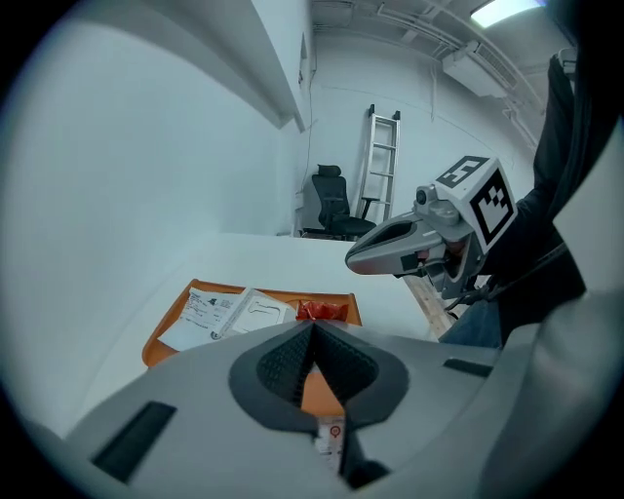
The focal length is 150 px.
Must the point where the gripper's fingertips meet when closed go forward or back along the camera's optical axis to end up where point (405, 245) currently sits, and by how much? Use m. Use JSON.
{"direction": "forward", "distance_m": 0.025}

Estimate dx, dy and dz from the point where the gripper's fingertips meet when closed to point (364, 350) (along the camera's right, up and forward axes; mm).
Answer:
(16, 3, -48)

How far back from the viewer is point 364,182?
5.948ft

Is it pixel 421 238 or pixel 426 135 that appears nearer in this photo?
pixel 421 238

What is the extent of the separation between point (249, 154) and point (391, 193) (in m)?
1.840

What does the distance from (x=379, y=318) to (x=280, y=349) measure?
0.250 meters

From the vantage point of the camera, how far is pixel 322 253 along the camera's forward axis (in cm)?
43.4

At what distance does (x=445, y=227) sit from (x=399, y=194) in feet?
7.399

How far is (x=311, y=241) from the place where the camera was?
49.5 cm

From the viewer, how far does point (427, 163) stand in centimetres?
169.2

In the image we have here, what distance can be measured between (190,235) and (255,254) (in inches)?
8.31

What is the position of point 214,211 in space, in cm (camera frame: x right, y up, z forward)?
(-36.1, 13.3, 46.2)

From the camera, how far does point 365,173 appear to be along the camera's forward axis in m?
1.787

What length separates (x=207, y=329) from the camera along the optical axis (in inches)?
5.03

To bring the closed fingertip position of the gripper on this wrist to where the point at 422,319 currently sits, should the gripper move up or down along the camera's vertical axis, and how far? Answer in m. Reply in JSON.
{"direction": "down", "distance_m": 0.095}

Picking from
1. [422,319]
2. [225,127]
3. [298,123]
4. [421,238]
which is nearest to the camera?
[421,238]

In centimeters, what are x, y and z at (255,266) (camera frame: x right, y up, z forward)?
(-14.9, -4.8, 35.8)

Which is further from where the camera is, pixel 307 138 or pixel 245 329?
pixel 307 138

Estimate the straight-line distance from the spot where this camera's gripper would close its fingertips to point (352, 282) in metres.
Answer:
0.247

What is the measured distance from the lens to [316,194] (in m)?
1.964

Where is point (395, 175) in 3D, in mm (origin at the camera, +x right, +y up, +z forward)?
(1088, 971, 1727)

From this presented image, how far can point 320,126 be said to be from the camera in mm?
1600

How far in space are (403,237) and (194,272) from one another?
0.435 metres

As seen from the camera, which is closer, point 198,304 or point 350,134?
point 198,304

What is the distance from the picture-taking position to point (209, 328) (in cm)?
13.0

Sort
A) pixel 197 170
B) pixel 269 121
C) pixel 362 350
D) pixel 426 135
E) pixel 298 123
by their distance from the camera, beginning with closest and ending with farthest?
pixel 362 350 < pixel 197 170 < pixel 269 121 < pixel 298 123 < pixel 426 135

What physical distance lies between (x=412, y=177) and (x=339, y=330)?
8.139ft
